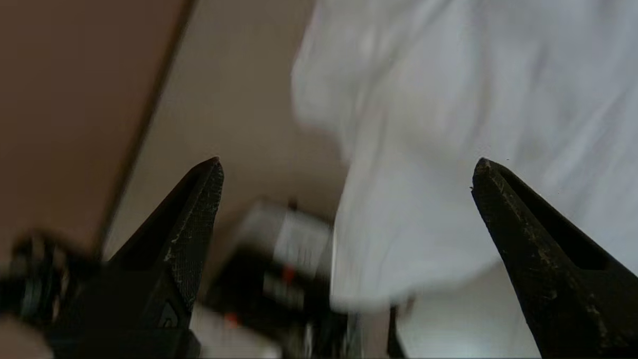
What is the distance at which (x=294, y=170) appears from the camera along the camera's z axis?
101.4 cm

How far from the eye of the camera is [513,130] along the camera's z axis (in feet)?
0.945

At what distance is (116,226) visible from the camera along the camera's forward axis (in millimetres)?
1182

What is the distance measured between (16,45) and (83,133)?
0.257 metres

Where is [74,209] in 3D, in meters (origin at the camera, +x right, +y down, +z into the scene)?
(-0.716, 0.087, 0.997)

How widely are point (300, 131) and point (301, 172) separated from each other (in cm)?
12.5

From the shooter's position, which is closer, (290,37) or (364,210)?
(364,210)

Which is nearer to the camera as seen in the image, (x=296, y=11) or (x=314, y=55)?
(x=314, y=55)

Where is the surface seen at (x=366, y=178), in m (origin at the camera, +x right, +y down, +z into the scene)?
(0.048, -0.001, 0.343)

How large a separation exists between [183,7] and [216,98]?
32.7 cm

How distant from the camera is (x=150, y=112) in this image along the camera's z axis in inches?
44.96

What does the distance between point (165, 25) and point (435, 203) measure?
43.30 inches

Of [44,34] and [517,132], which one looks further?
[44,34]

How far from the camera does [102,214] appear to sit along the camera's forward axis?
3.571ft

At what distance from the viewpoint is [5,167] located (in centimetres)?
80.6

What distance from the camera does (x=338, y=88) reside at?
0.330 m

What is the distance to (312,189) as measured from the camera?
99.2 centimetres

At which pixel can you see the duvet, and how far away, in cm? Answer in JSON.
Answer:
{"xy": [459, 97], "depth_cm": 29.4}
